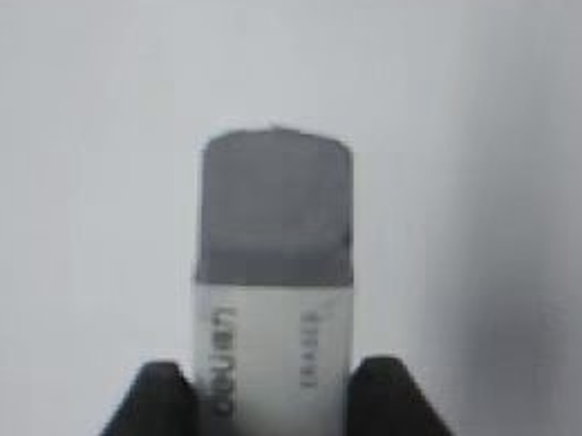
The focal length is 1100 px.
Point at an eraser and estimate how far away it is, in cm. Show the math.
Pixel: (274, 226)
Endpoints: (200, 416), (343, 416)
Size in the image = 343 - 200 = 143 px
Real size ≈ 1.4 cm
Depth = focal length * real size / size in the image = 1100 * 1.4 / 143 = 10.8 cm
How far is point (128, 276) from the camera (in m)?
0.223
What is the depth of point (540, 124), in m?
0.210
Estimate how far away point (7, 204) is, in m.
0.226
